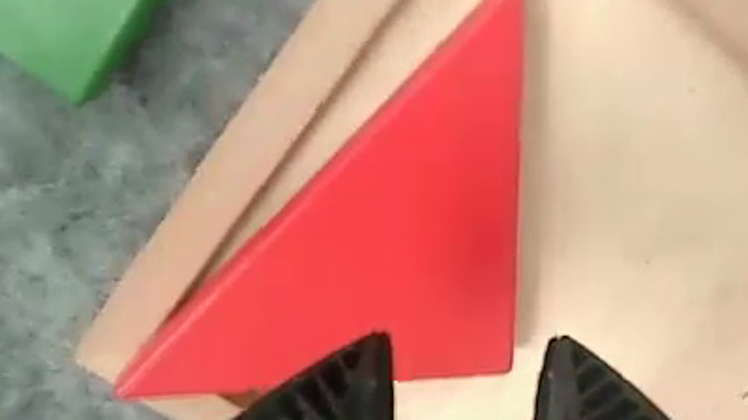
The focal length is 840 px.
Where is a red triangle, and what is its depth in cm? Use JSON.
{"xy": [388, 259], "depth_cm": 15.3}
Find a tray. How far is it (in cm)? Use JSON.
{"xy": [741, 27], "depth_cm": 13.7}
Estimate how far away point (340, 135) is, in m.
0.149
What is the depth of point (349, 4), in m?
0.137
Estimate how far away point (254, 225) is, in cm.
15.6
